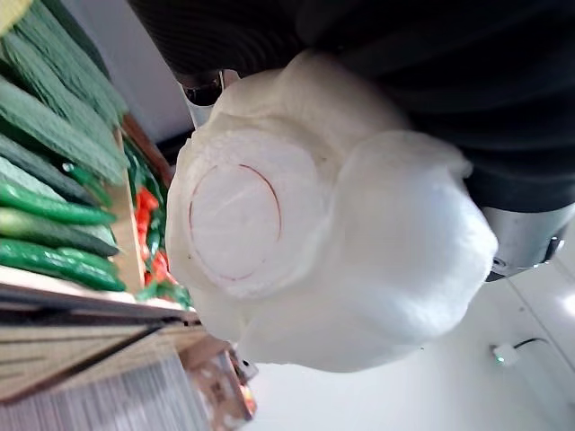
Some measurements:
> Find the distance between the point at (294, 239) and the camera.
about 7.6 centimeters
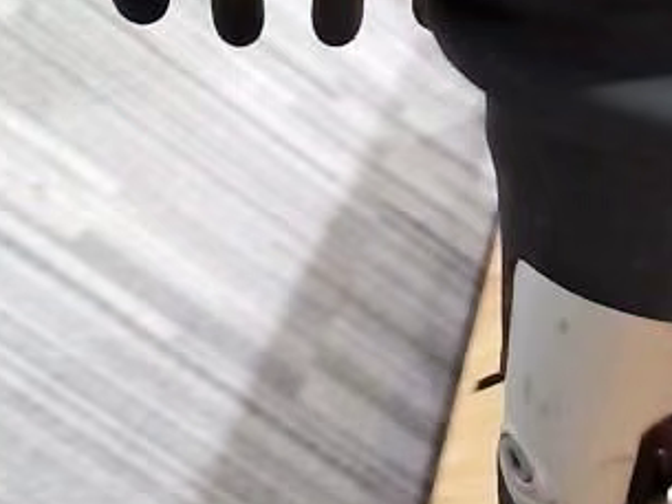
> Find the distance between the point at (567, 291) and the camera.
about 7.6 centimeters
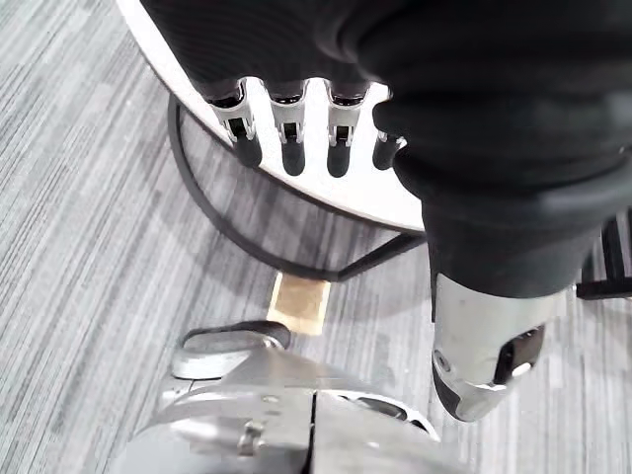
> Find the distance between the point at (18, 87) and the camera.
about 54.9 centimeters
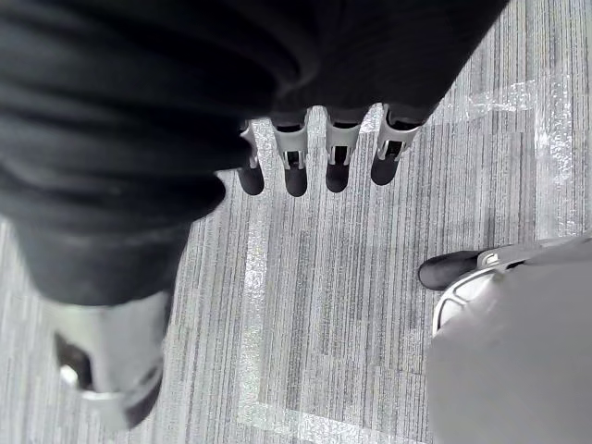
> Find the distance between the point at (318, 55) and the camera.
about 6.2 centimeters
